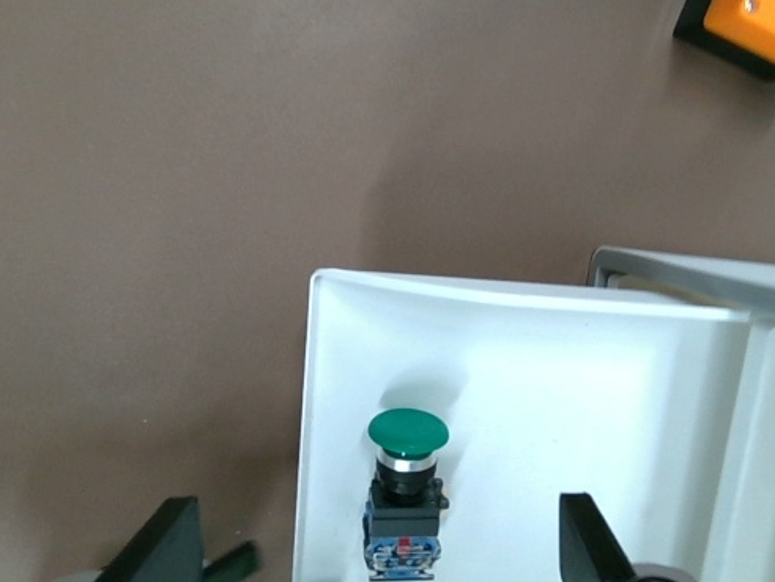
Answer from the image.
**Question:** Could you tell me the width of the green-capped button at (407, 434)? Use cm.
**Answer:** It measures about 3.7 centimeters.

